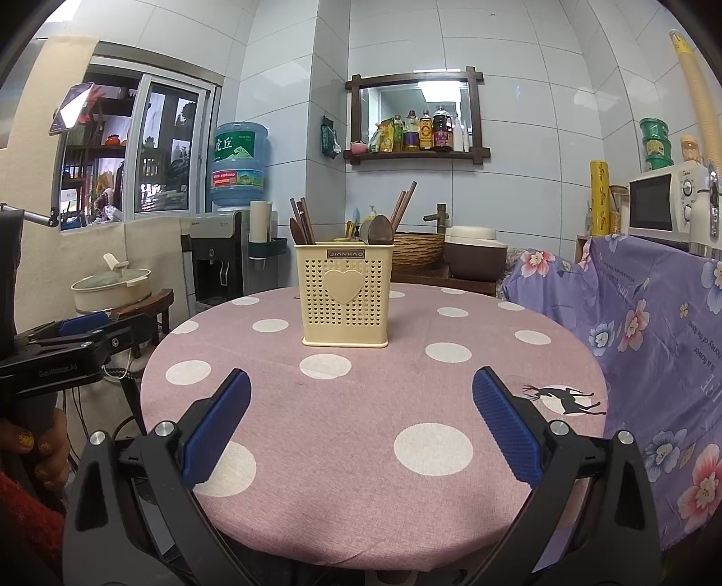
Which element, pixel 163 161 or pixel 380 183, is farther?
pixel 380 183

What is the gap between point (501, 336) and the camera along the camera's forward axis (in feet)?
1.467

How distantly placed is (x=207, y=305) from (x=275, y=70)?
4.089 ft

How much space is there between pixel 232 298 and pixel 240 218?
336 mm

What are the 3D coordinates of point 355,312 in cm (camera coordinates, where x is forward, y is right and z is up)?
(40.8, -0.9, -3.1)

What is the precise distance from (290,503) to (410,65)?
5.902ft

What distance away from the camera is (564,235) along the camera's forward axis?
112.0cm

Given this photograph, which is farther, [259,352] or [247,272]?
[247,272]

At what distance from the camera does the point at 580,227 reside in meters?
1.072

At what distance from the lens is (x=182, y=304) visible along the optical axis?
43.68 inches

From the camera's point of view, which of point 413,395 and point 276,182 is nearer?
point 413,395

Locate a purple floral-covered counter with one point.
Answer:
(654,316)

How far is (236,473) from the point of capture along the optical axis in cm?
17.1

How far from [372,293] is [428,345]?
0.407 ft

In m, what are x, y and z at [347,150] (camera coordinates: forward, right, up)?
(1.387, -0.078, 0.772)

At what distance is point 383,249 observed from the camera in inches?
14.98

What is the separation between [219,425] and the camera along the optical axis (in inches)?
3.07

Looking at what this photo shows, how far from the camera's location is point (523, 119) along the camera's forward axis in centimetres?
104.9
